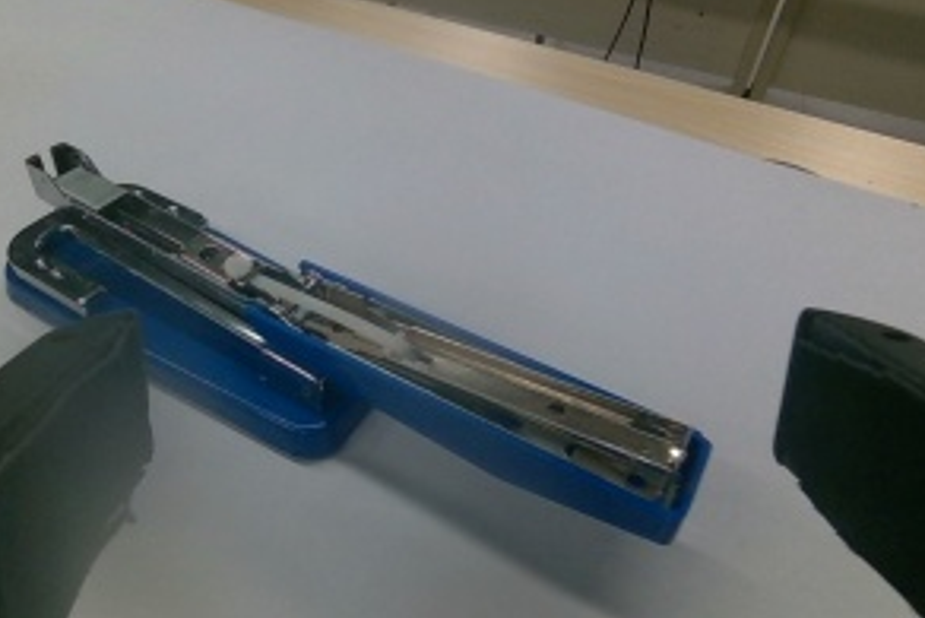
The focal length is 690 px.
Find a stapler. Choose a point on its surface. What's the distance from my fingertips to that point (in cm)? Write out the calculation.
Where the fingertips would meet: at (452, 343), depth ≈ 11.2 cm
Stapler: at (346, 353), depth ≈ 16.8 cm
Ahead = object depth − fingertip depth = 16.8 − 11.2 = 5.6 cm
Right of the fingertips ≈ -2.1 cm
Down from the fingertips ≈ 0.7 cm
Total distance = √(ahead² + right² + down²) = √(5.6² + (-2.1)² + 0.7²) = 6.0 cm
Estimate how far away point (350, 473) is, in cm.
17.9
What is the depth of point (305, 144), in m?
0.300
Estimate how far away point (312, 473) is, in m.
0.179
